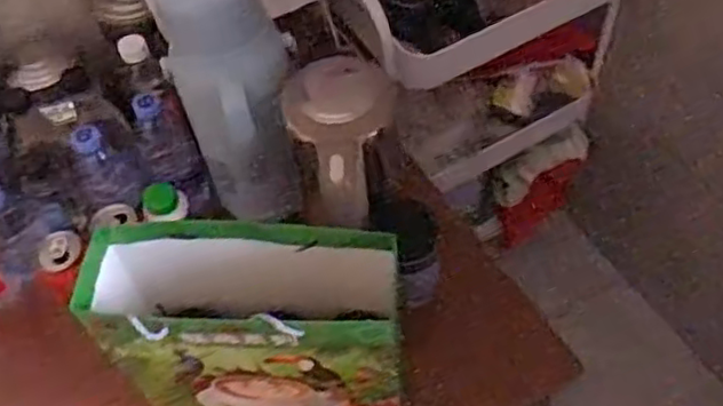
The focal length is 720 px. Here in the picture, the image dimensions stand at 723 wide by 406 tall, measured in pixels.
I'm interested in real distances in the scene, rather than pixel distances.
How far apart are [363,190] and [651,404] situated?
0.556 m

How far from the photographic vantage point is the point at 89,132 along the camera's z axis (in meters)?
0.834

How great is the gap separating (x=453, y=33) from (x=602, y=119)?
368mm

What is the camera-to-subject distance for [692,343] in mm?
919

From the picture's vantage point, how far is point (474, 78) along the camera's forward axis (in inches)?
44.19

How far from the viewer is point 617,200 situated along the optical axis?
1221 millimetres

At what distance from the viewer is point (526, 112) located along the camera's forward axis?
3.840 ft

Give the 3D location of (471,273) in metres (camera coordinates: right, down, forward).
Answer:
(0.139, 0.088, 0.903)

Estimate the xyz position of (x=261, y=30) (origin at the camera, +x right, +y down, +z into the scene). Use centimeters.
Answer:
(-10.3, -17.9, 74.5)

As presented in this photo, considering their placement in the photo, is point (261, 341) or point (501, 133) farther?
point (501, 133)

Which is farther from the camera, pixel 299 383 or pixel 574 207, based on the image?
pixel 574 207

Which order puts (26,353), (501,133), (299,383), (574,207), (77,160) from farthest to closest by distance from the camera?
(574,207)
(501,133)
(26,353)
(77,160)
(299,383)

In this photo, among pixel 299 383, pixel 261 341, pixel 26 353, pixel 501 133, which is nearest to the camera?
pixel 261 341

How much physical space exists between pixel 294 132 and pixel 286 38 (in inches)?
4.45

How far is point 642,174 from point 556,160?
0.176 metres

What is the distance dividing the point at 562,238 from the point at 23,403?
36.01 inches

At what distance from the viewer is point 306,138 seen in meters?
0.737

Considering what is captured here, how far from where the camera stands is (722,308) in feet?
2.761

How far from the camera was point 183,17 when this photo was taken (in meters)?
0.712

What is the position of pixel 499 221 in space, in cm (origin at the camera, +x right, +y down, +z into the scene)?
(26.6, 3.5, 137.9)

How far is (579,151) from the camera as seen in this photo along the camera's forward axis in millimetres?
1281

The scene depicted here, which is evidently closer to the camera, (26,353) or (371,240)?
(371,240)

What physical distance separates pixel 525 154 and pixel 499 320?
1.743ft
